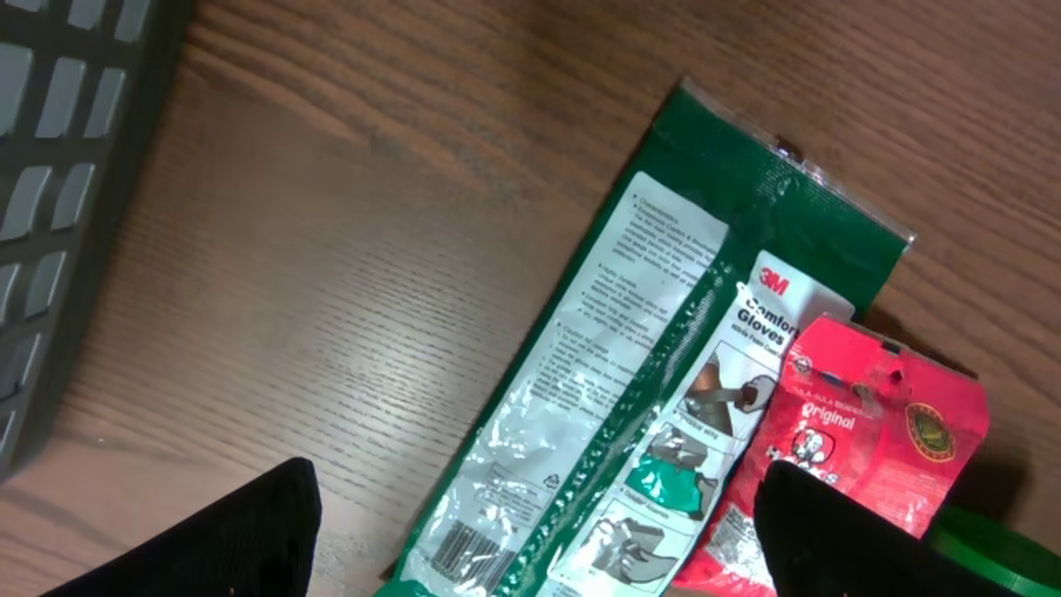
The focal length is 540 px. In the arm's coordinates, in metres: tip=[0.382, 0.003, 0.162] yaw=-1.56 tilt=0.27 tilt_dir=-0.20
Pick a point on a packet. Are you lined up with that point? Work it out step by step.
Packet: pixel (726, 251)
Going straight down, the gripper lands at: (512, 301)
Offset right in the image ≈ 0.099 m
Offset up in the image ≈ 0.027 m
Image right, in the arm's axes = (cos(yaw), sin(yaw)) = (cos(-1.56), sin(-1.56)) = (0.011, -1.000)
Image up, in the arm's axes = (-sin(yaw), cos(yaw)) = (1.000, 0.011)
Move = offset right · image right + offset up · image up = 0.099 · (0.011, -1.000) + 0.027 · (1.000, 0.011) = (0.028, -0.099) m
New position = tip + move = (0.382, 0.003) + (0.028, -0.099) = (0.410, -0.096) m
Distance to move = √(0.028² + (-0.099)²) = 0.103 m
Lined up (within 0.02 m)? 0.103 ≥ 0.02, so no
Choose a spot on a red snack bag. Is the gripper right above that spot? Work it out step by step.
Red snack bag: pixel (874, 420)
Going straight down, the gripper lands at: (512, 301)
Offset right in the image ≈ 0.168 m
Offset up in the image ≈ -0.050 m
Image right, in the arm's axes = (cos(yaw), sin(yaw)) = (cos(-1.56), sin(-1.56)) = (0.011, -1.000)
Image up, in the arm's axes = (-sin(yaw), cos(yaw)) = (1.000, 0.011)
Move = offset right · image right + offset up · image up = 0.168 · (0.011, -1.000) + (-0.050) · (1.000, 0.011) = (-0.048, -0.169) m
New position = tip + move = (0.382, 0.003) + (-0.048, -0.169) = (0.334, -0.166) m
Distance to move = √((-0.048)² + (-0.169)²) = 0.176 m
Lined up (within 0.02 m)? 0.176 ≥ 0.02, so no
